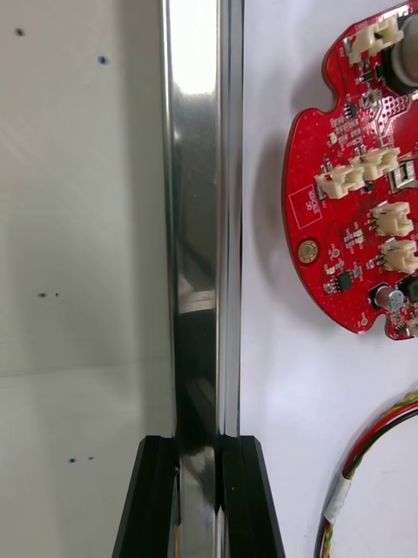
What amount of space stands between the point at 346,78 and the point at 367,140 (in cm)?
2.0

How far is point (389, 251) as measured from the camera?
0.121 metres

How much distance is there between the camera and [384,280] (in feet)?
0.411

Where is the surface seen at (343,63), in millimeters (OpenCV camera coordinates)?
(44, -66, 105)

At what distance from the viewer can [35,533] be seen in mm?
146

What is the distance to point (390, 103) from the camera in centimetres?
11.0

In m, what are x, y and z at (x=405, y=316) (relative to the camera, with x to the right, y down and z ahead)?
(0.078, 0.014, 0.131)

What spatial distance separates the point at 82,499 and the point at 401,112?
19.3 cm

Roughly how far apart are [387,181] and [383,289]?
38 millimetres

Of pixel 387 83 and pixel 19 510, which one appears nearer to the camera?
pixel 387 83

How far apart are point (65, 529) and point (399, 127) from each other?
0.206 metres

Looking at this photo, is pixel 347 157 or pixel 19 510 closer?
pixel 347 157

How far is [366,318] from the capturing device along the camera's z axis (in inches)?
5.04

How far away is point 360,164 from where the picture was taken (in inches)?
4.35

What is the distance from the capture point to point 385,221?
116 millimetres

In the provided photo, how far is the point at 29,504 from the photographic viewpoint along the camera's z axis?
0.465 feet
